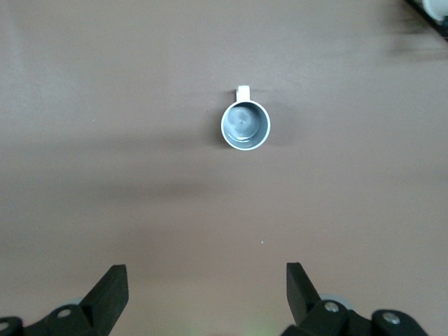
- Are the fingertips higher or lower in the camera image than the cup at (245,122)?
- Lower
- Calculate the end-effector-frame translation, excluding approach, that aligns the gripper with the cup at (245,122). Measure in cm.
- Right by 5.3cm / up by 10.8cm
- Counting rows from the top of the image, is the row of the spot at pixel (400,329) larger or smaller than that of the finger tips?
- Larger
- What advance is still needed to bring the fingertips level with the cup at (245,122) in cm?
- 38.6cm
